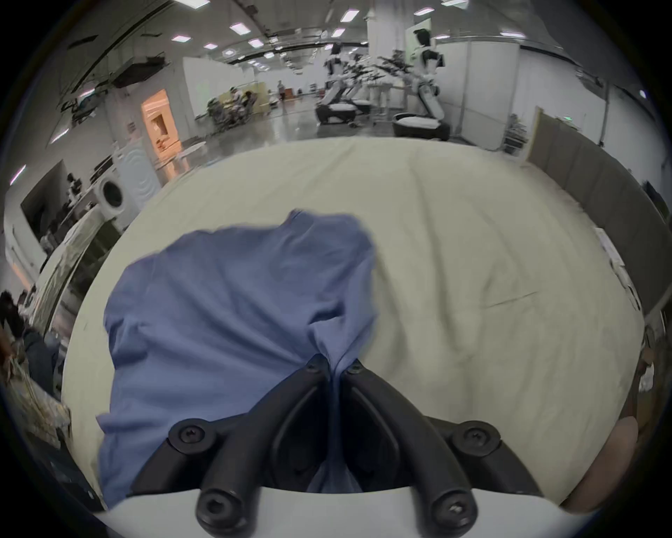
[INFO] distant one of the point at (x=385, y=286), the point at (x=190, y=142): the point at (x=190, y=142)
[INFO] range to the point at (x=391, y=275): 25 centimeters
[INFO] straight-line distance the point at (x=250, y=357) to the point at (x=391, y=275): 19 centimeters
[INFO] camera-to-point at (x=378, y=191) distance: 39 centimeters
